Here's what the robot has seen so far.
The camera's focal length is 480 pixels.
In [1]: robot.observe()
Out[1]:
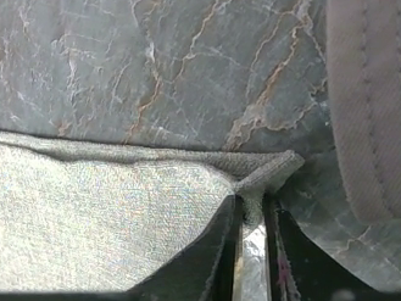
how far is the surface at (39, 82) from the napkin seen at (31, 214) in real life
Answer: 6.5 cm.
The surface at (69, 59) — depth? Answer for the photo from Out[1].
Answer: 18.0 cm.
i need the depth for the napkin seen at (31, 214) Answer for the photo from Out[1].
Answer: 22.5 cm.
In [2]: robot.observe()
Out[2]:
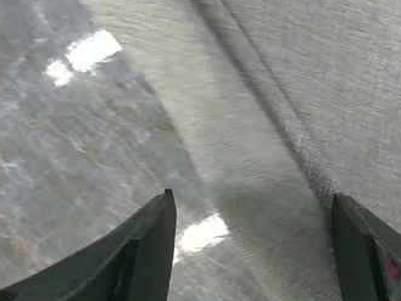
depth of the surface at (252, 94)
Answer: 18.1 cm.
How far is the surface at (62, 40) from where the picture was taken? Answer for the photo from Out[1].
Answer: 17.9 cm.
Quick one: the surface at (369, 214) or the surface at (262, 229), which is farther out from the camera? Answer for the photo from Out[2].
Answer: The surface at (262, 229).
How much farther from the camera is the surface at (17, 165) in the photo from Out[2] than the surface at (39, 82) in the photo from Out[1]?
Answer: 3.2 cm.
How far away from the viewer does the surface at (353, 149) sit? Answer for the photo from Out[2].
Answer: 18.4 cm.
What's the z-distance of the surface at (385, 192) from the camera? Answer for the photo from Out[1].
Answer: 8.7 cm.
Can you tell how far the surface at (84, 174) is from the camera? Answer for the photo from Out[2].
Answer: 21.9 cm.
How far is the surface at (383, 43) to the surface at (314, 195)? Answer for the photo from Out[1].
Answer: 6.9 cm.
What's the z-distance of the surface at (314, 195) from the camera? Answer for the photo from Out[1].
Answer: 14.2 cm.
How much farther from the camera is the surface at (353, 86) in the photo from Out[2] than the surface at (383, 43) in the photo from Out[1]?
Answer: 9.8 cm.
